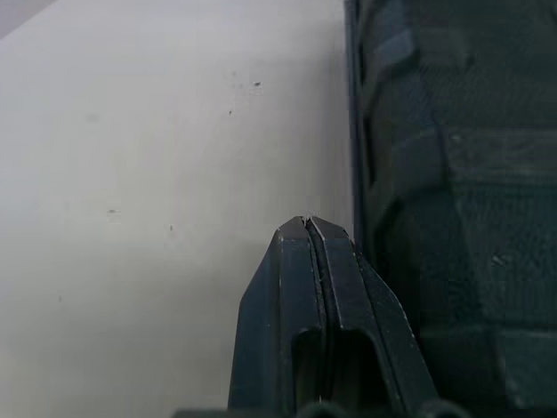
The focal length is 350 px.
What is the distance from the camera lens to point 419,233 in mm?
74

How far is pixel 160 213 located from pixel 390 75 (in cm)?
8.8

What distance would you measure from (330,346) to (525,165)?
0.182 feet

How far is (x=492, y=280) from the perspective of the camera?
0.209 ft

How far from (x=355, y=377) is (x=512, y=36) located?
0.354 ft

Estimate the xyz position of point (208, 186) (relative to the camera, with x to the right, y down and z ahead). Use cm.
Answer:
(-2.6, -0.8, 13.1)

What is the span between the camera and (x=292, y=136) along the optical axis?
5.73 inches

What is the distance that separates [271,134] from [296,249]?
0.279 feet

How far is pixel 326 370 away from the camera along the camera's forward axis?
6.3 cm

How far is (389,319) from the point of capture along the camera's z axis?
0.062 meters

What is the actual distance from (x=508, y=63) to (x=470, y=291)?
7.1 cm

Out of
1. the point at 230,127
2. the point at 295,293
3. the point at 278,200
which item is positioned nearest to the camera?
the point at 295,293

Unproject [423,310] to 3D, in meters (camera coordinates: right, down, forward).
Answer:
(0.028, 0.020, 0.068)

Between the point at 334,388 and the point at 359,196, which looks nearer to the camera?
the point at 334,388

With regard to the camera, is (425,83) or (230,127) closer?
(425,83)

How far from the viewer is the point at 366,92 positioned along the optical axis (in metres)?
0.122

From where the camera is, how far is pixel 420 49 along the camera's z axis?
4.02 inches

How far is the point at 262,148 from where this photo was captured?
14.1cm

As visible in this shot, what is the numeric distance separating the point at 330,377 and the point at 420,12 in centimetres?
11.0

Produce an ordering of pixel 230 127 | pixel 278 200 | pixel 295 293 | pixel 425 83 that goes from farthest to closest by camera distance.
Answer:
pixel 230 127 → pixel 278 200 → pixel 425 83 → pixel 295 293

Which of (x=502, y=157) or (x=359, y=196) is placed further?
(x=359, y=196)

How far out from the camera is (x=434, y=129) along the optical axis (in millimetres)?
82

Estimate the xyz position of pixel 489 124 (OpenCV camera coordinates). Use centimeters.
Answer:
(4.9, -2.0, 8.1)
